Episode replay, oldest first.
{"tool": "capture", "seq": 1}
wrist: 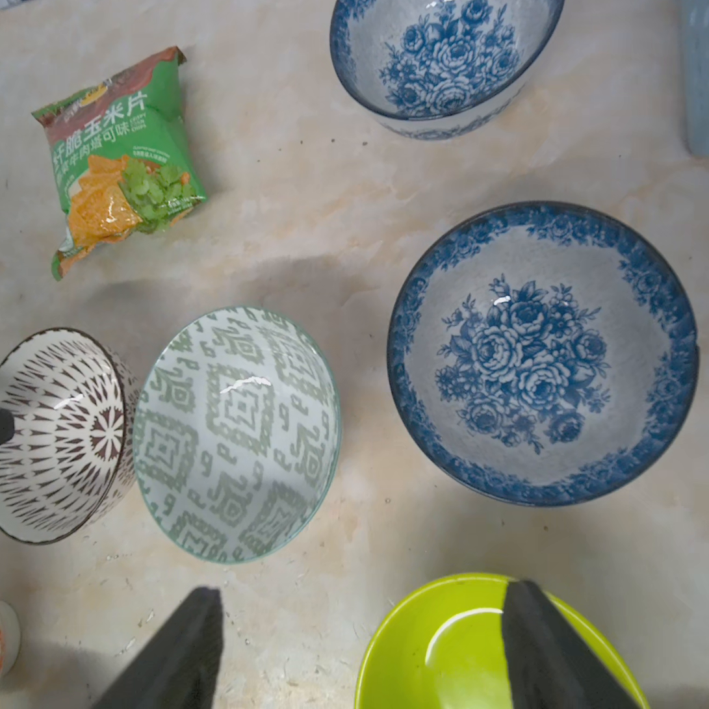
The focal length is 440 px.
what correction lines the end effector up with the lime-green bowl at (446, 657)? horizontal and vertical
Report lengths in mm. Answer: right: 42, then down: 134
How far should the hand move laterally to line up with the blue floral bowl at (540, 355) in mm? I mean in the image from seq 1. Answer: right: 93
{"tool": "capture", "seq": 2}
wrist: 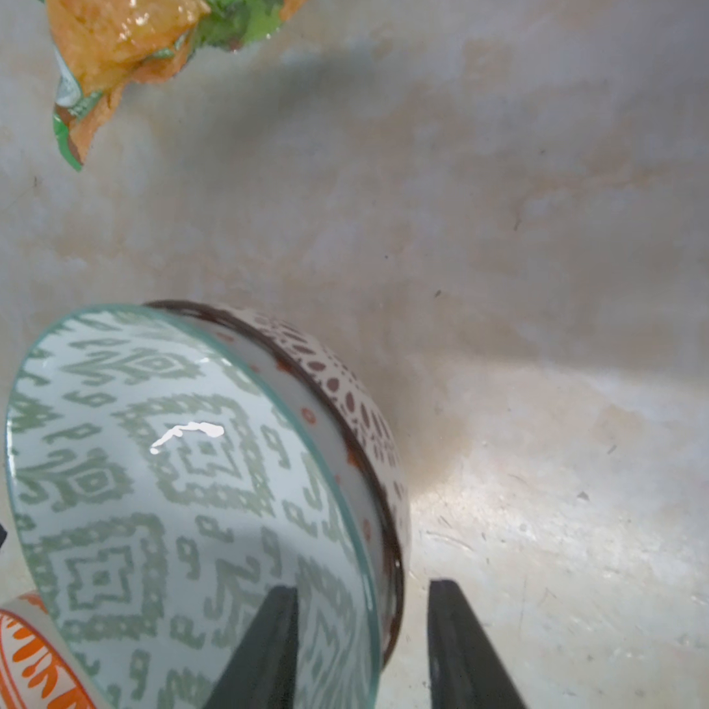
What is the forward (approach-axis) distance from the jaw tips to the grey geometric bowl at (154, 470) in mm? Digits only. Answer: 41
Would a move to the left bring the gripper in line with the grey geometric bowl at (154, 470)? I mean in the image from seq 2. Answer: Yes.
